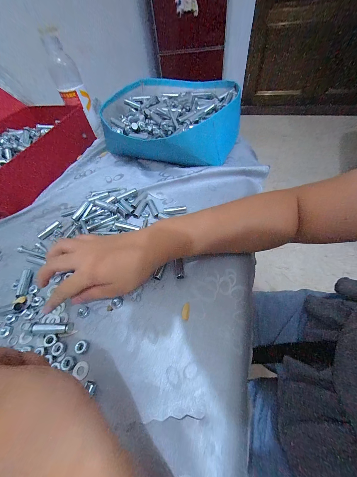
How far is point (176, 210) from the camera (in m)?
0.309
